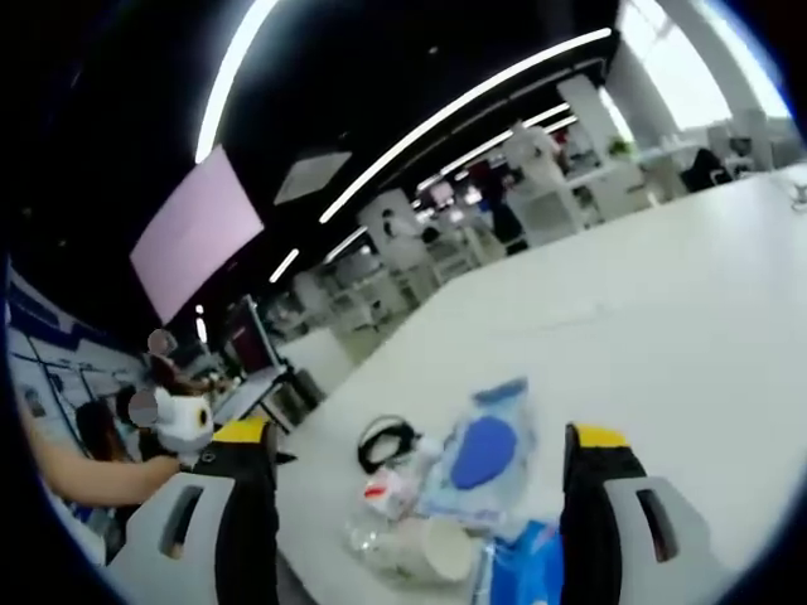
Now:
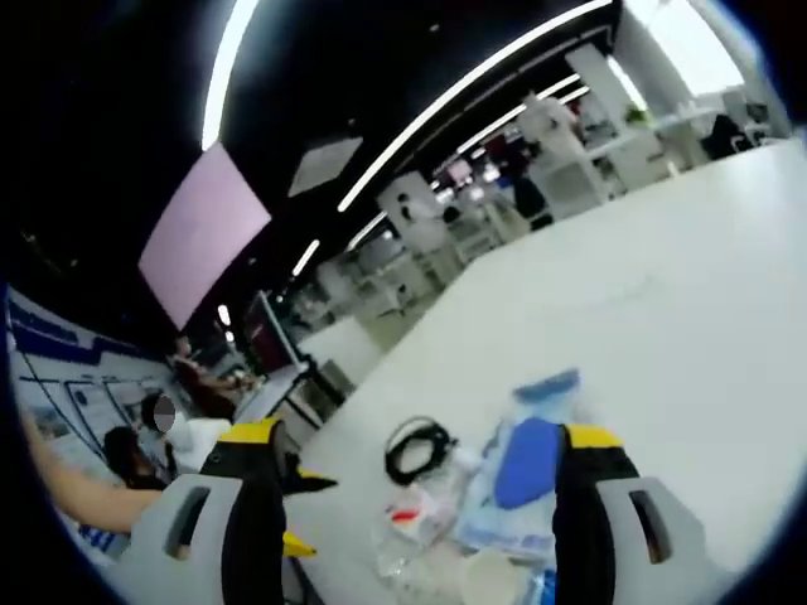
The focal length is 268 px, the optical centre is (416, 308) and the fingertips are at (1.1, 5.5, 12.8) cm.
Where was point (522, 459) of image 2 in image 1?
[477, 450]
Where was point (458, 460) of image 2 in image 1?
[422, 450]
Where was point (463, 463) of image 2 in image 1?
[426, 452]
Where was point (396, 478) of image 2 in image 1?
[367, 467]
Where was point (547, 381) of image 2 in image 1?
[501, 386]
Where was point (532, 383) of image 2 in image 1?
[488, 389]
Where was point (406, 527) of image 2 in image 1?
[376, 502]
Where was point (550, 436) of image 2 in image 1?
[503, 432]
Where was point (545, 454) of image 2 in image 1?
[498, 446]
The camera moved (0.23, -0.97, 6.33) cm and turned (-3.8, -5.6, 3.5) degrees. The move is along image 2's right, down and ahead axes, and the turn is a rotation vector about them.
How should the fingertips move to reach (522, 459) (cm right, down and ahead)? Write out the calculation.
Match in image 1: (477, 450)
Lens distortion: too large to triangulate
Estimated depth ≈ 23.1 cm
Right of the camera ≈ 11.0 cm
Down from the camera ≈ 15.8 cm
From the fingertips = (right, down, depth) - fingertips = (11.0, 15.8, 23.1) - (1.1, 5.5, 12.8) = (9.9, 10.3, 10.3) cm
Would closing now pinch that exact spot? no
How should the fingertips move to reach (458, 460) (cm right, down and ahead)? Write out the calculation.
Match in image 1: (422, 450)
Lens distortion: too large to triangulate
Estimated depth ≈ 27.0 cm
Right of the camera ≈ 4.7 cm
Down from the camera ≈ 17.6 cm
From the fingertips = (right, down, depth) - fingertips = (4.7, 17.6, 27.0) - (1.1, 5.5, 12.8) = (3.6, 12.1, 14.2) cm
Would closing now pinch that exact spot? no
